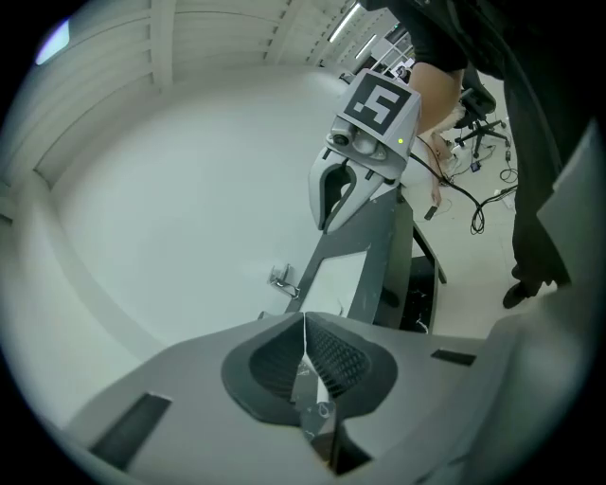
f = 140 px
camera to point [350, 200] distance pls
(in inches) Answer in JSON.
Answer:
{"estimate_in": 6.9}
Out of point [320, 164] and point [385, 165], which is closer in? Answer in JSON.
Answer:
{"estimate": "point [385, 165]"}
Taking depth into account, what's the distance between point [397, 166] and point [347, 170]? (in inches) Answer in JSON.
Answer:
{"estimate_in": 2.4}
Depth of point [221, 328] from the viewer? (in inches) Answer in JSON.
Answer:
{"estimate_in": 24.6}
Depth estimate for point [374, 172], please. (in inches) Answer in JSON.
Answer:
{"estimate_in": 6.2}
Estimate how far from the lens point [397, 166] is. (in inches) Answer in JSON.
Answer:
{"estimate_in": 5.6}
